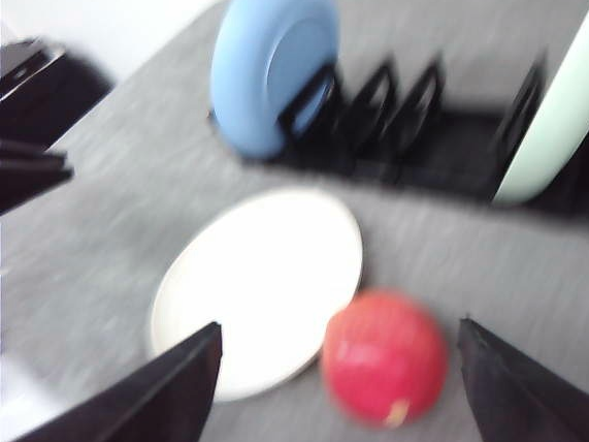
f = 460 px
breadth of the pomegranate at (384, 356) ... 77 millimetres
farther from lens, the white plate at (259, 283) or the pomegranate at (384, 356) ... the white plate
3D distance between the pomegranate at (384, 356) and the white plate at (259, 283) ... 192 millimetres
